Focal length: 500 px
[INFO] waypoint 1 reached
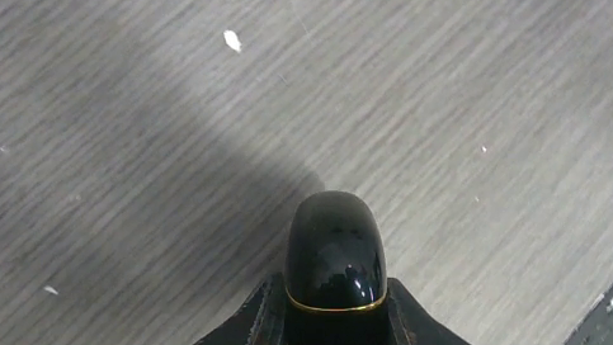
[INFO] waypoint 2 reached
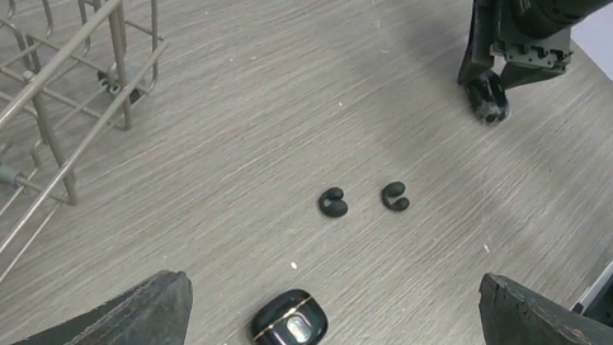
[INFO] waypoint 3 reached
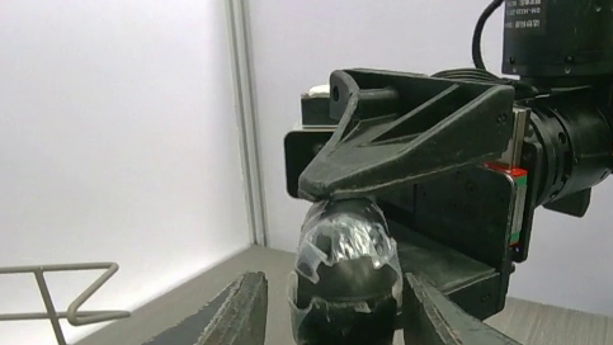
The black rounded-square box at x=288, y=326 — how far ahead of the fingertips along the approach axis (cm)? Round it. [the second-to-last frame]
About 8cm.
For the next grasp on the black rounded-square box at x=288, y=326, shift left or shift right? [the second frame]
Left.
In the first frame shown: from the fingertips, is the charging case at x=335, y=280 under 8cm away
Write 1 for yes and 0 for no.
1
